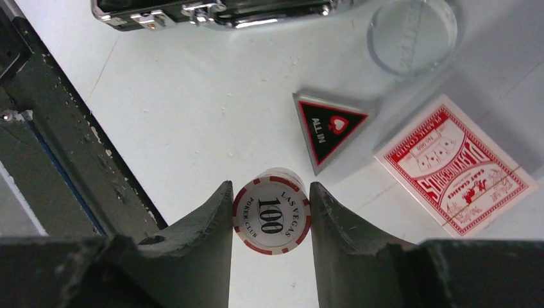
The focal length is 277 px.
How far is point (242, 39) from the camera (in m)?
0.240
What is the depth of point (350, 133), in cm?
22.1
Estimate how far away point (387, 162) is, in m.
0.206
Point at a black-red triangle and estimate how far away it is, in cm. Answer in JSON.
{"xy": [327, 125], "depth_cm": 22.4}
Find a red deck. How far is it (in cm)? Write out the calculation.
Position in the image: (454, 164)
Opposite edges: (411, 123), (499, 214)
Apparent size = √((499 − 411)² + (214 − 123)²) = 127 px
Physical size ≈ 8.8 cm
Depth = focal length × physical size / apparent size = 277 × 8.8 / 127 = 19.2 cm
